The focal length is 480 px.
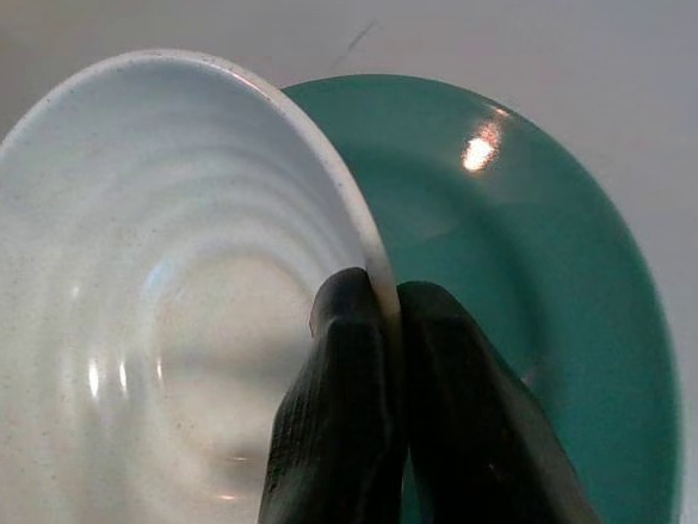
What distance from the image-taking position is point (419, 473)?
68mm

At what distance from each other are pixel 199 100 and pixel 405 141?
80mm

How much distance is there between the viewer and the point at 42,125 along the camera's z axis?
5.09 inches

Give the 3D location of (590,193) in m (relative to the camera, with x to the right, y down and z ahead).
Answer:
(0.071, -0.020, 0.142)

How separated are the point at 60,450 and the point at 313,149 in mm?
137

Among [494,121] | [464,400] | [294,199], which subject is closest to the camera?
[464,400]

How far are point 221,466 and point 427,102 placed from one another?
140 millimetres

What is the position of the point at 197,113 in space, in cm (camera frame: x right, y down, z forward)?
(-3.8, -3.7, 12.2)

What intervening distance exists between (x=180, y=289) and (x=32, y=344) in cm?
5.4

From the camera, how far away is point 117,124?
0.132m

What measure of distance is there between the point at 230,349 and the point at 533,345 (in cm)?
8.8

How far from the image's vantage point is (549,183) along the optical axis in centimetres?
14.7

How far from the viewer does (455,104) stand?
170 mm

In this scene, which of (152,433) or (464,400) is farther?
(152,433)

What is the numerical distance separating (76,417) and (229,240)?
81 mm

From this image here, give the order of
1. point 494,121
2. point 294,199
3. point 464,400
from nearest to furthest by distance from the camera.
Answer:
1. point 464,400
2. point 294,199
3. point 494,121

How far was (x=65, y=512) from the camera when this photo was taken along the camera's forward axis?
14.8 cm

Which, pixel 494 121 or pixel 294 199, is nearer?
pixel 294 199

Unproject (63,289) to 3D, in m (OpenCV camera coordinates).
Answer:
(-0.094, 0.009, 0.159)

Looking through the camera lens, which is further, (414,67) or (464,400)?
(414,67)

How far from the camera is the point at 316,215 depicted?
0.117 m

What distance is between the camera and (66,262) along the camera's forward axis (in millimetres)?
157

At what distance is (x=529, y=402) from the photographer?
0.208ft
